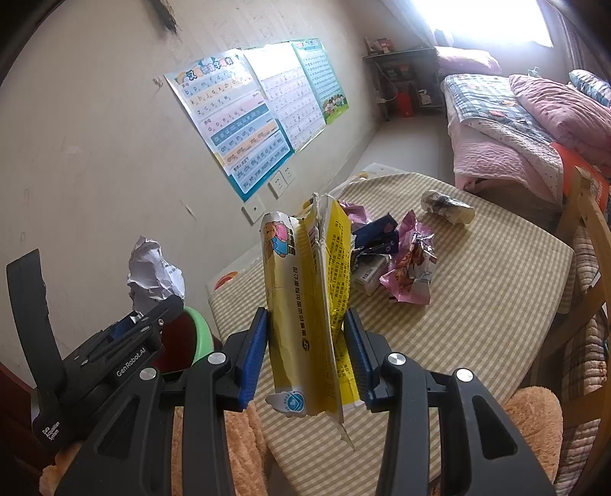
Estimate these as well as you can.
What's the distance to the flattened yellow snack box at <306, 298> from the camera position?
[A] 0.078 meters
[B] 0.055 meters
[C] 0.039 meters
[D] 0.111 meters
[D]
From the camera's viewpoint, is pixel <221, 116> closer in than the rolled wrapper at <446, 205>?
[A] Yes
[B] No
[B]
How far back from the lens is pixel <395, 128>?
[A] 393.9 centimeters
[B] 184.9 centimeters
[B]
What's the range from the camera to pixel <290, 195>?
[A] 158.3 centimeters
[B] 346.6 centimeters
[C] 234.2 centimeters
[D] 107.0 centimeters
[D]
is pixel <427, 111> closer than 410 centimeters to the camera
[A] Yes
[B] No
[A]
